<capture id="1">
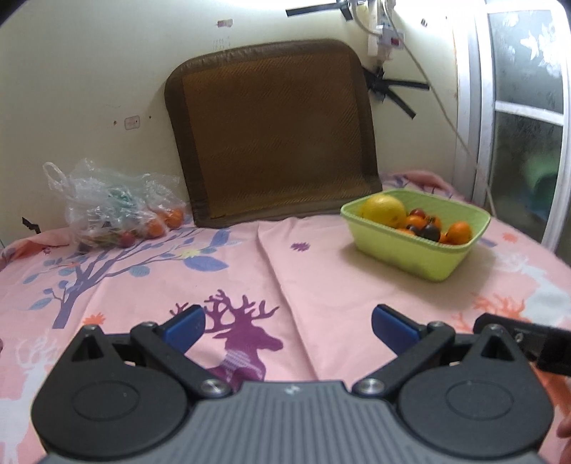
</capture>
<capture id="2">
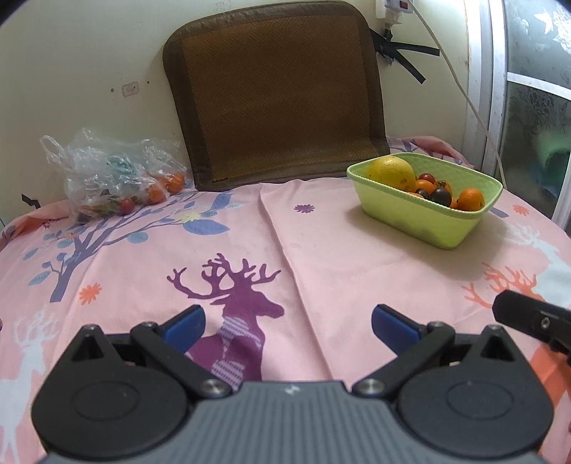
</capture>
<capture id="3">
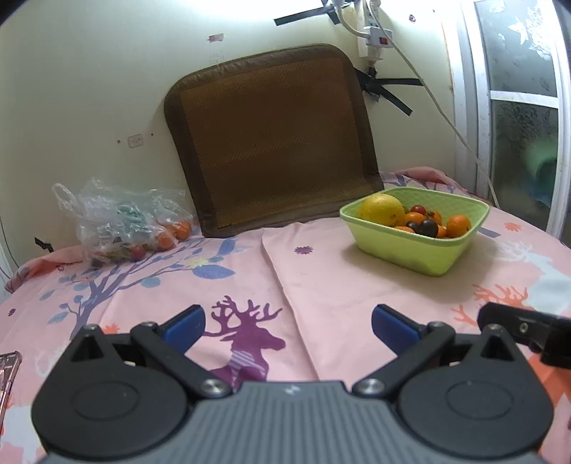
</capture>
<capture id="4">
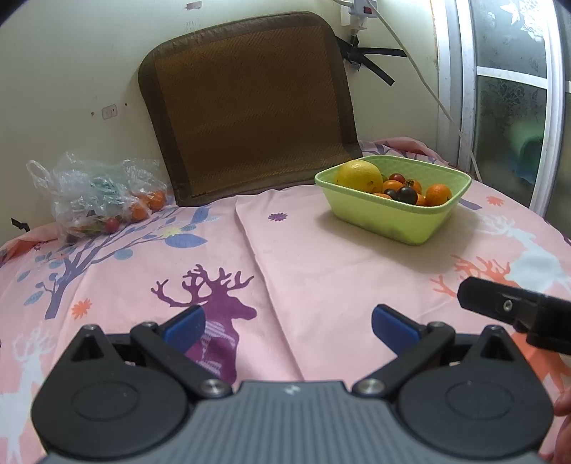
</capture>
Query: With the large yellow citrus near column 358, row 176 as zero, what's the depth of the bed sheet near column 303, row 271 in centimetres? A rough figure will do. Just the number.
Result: -5
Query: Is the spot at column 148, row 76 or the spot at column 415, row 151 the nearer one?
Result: spot at column 148, row 76
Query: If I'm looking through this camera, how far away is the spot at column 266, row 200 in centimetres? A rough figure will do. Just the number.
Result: 40
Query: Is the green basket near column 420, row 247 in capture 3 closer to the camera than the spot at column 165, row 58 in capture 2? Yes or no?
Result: yes
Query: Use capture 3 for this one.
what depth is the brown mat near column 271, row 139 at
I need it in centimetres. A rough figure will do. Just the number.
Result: 47
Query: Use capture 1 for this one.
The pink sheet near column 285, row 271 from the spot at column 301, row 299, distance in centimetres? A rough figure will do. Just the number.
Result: 6
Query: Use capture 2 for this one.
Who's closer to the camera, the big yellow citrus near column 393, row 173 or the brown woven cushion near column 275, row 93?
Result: big yellow citrus
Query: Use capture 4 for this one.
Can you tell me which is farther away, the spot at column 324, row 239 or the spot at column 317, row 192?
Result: spot at column 317, row 192
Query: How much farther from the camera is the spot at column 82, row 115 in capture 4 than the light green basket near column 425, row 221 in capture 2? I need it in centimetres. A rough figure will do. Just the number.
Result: 11
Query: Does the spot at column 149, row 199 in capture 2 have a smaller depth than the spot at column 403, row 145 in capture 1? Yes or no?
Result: yes
